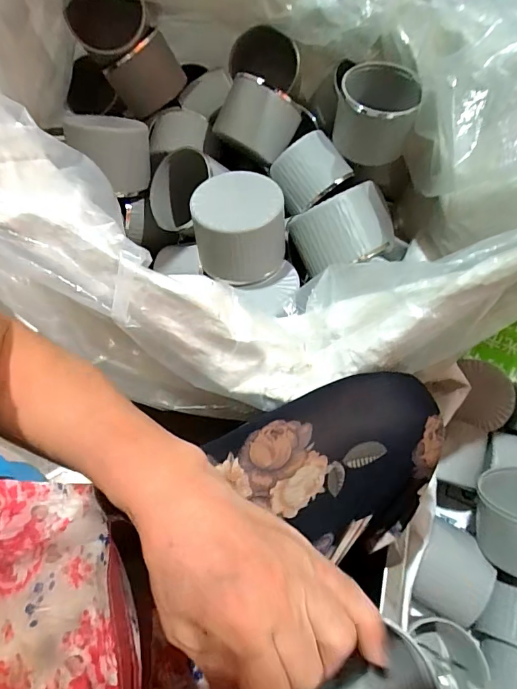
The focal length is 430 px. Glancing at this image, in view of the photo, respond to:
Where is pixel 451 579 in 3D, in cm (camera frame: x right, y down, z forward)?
(22.5, 27.3, 49.5)

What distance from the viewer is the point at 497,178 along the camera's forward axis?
402 millimetres

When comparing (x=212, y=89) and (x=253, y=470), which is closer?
(x=253, y=470)

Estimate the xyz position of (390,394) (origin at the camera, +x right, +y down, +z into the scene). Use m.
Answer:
(0.102, 0.039, 0.330)

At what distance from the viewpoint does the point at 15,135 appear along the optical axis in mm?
344

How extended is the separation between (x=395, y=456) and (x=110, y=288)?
0.267 metres

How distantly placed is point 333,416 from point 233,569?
16.8cm

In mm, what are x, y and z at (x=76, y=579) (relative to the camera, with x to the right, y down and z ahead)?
(-92, 119, 217)

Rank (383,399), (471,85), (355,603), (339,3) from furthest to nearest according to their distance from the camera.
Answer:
(339,3), (471,85), (383,399), (355,603)

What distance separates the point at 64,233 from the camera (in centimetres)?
33.9

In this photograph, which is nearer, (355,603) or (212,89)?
(355,603)

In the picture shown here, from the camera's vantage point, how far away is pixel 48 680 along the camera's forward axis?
183mm

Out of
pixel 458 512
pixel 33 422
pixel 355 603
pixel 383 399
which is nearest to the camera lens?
pixel 355 603

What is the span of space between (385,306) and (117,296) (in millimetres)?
254

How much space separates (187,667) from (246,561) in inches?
6.85

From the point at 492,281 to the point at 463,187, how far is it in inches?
6.26

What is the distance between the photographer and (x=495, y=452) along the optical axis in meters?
0.570

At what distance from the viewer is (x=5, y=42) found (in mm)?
441

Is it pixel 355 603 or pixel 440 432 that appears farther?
pixel 440 432

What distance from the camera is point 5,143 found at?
13.44 inches

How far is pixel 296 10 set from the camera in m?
0.536

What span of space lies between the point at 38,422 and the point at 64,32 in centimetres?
59.5

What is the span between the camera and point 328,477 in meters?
0.332
